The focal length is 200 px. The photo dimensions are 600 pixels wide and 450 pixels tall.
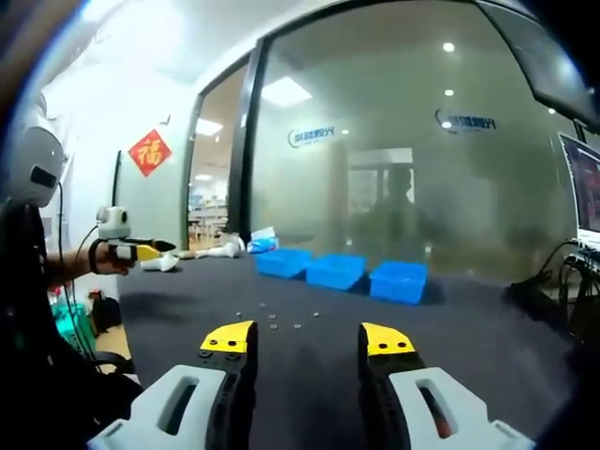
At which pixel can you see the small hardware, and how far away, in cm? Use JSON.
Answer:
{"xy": [272, 316], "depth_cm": 30.9}

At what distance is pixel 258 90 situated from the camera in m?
0.98

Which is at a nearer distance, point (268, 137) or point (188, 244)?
point (268, 137)

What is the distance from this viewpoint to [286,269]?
52.3 cm

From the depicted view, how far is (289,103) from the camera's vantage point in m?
0.86

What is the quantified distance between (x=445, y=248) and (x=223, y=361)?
669 mm

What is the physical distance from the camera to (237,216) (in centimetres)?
101.9

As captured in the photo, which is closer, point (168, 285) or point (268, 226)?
point (168, 285)

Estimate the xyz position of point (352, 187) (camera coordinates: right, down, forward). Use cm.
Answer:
(15.8, -16.0, 71.2)

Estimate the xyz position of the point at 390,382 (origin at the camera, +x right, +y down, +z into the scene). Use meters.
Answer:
(0.029, 0.055, 0.052)

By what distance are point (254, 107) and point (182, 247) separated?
1.37 m

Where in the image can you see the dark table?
(487, 347)

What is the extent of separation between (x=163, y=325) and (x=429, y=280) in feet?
2.05

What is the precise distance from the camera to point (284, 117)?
0.88 metres

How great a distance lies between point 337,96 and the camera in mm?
710

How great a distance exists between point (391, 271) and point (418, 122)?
52.0 cm

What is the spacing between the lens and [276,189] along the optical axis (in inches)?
36.56

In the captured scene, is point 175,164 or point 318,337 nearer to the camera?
point 318,337

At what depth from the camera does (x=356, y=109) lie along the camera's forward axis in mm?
669
